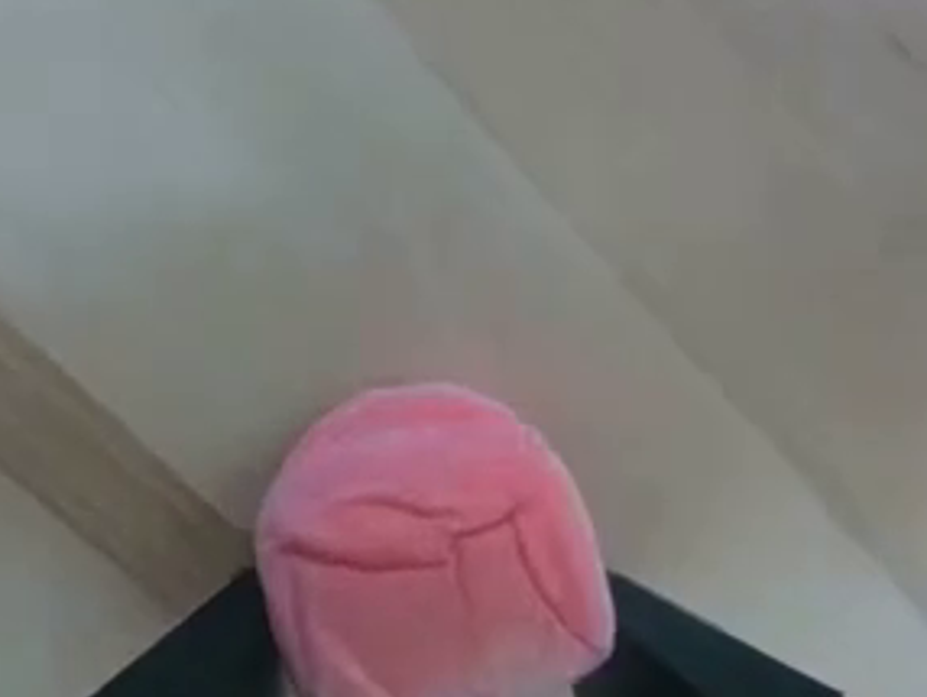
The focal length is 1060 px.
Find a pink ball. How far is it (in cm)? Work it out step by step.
Position in the image: (429, 546)
Edge pixels: (269, 598), (584, 510)
Size in pixels = √((584 − 269)² + (598 − 510)²) = 327 px
Actual size ≈ 2.7 cm
Depth = focal length × actual size ÷ size in pixels = 1060 × 2.7 ÷ 327 = 8.8 cm
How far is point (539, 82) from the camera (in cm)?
9.6
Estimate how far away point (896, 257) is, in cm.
10.2
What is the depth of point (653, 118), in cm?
9.7
